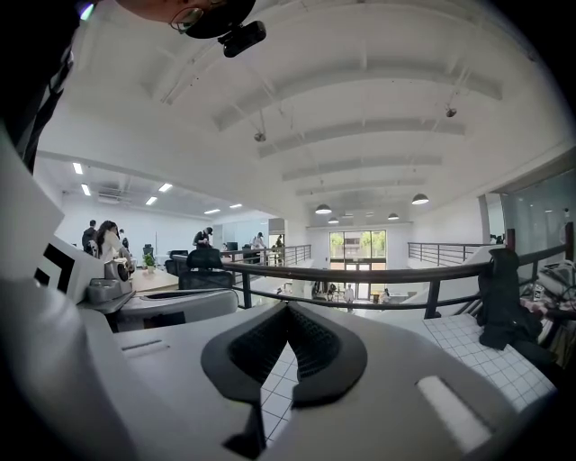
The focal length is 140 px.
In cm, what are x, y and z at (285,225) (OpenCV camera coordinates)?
(-11.1, -31.7, 557.4)

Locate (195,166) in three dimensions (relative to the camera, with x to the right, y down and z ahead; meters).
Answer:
(-1.681, -1.220, 2.040)

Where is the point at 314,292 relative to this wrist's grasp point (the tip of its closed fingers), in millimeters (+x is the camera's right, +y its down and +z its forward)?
(1440, 3182, 6944)

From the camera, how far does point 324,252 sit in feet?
20.728

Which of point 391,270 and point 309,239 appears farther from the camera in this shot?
point 309,239

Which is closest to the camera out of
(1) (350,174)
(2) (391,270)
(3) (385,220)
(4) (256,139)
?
(2) (391,270)

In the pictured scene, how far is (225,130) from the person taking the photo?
7.271 ft

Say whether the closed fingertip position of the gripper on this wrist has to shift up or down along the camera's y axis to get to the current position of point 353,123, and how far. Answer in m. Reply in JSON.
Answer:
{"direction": "up", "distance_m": 2.493}

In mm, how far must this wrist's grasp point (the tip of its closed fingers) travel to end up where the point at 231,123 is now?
3125

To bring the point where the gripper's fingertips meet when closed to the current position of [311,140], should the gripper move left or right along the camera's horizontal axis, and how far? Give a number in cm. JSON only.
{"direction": "right", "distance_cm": 57.3}

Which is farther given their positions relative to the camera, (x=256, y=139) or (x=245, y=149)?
(x=245, y=149)

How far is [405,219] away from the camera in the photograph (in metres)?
4.794

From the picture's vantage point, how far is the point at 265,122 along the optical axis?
2370 mm

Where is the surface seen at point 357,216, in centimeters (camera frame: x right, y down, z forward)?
(316.3, -76.4, 578.6)

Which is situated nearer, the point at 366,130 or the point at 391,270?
the point at 391,270

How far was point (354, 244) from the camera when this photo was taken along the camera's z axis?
5930mm

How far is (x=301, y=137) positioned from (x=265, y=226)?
363.5cm

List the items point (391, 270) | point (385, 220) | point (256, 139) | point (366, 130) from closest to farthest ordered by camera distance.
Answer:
point (391, 270) < point (256, 139) < point (366, 130) < point (385, 220)

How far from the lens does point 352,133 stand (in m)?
2.515

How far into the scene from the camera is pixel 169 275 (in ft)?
4.858

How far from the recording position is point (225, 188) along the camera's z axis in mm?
2719

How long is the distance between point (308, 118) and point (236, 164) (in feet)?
6.312

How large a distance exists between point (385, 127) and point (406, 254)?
5.002 metres

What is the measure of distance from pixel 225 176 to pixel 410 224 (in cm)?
696.0

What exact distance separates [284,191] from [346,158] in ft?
8.295

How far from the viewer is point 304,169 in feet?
14.633

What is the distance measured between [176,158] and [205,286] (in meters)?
2.135
